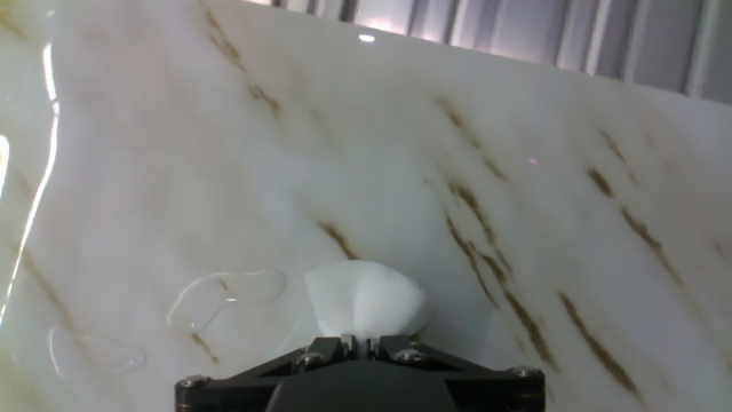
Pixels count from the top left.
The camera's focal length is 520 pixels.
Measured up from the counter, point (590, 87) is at 0 in.
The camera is 12 in above the counter.
